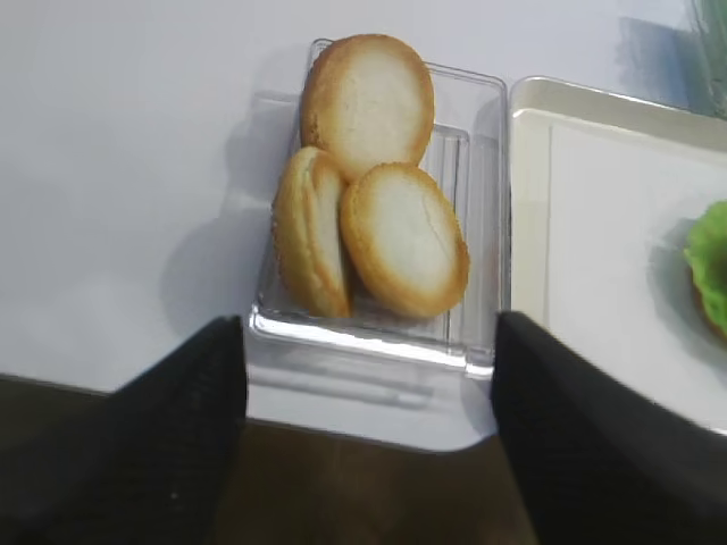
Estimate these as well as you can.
- How far in the gripper's pointing direction does the bun at pixel (400, 227) lie beyond the fingertips?
Options: 131 millimetres | 197 millimetres
- 197 millimetres
- how much to nudge the hand left or right for the bun at pixel (400, 227)
Options: right 21 millimetres | left 21 millimetres
- right 21 millimetres
